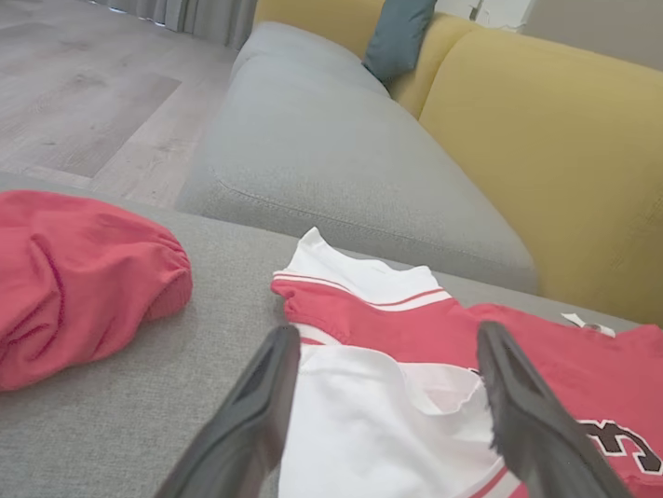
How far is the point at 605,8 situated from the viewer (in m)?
1.288

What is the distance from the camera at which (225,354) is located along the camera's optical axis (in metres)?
0.270

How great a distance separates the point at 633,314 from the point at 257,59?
1200mm

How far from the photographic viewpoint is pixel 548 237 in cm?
77.6

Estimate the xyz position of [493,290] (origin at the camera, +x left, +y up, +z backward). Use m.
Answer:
(-0.182, -0.046, -0.494)

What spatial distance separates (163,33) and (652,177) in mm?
3172

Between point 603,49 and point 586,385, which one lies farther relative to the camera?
point 603,49

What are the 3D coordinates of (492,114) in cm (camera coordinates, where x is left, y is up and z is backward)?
(-39.4, 32.9, -111.2)

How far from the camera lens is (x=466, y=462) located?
212mm

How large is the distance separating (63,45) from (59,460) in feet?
7.927

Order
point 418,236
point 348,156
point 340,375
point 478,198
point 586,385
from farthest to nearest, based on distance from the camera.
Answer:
point 478,198, point 348,156, point 418,236, point 586,385, point 340,375

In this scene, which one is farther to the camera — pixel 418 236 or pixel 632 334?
pixel 418 236

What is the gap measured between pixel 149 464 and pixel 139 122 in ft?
5.316

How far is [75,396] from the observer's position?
0.727 ft

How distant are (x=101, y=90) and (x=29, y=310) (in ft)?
5.964

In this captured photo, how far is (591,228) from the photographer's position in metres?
0.686

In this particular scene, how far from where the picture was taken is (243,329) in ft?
0.963

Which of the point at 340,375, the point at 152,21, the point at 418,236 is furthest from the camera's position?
the point at 152,21

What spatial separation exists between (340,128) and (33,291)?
0.744 m

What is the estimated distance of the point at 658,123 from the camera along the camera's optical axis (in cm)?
63.1

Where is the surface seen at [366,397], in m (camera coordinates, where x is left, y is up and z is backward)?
(-0.018, -0.077, -0.230)

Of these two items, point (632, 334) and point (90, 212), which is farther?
point (632, 334)

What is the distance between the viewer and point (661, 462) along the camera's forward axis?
282mm
